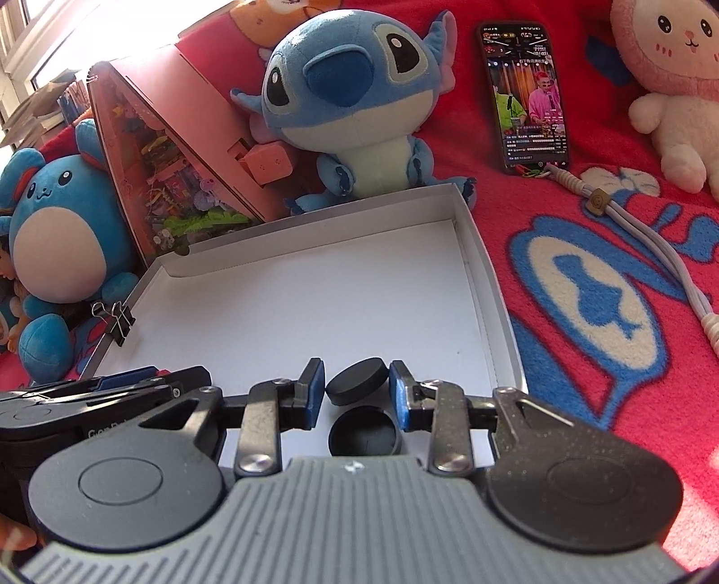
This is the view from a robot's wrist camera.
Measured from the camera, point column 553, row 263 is 7.7 in away.
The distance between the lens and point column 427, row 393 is 3.9 in.
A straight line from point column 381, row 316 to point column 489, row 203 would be 5.7 in long.
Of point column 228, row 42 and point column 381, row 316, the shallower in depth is point column 381, row 316.
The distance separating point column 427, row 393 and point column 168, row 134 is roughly 10.7 in.
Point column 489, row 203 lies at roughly 10.4 in from the camera.
